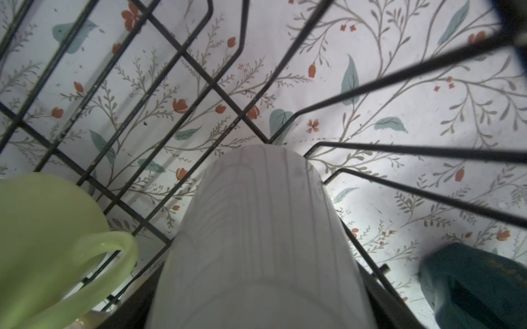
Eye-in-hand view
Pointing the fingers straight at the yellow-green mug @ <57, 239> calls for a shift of 4.5in to the left and 0.2in up.
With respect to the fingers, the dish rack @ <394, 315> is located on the right.
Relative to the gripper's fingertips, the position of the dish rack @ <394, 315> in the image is lower.
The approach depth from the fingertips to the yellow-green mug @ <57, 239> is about 0.5in.
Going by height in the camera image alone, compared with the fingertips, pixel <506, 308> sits lower.
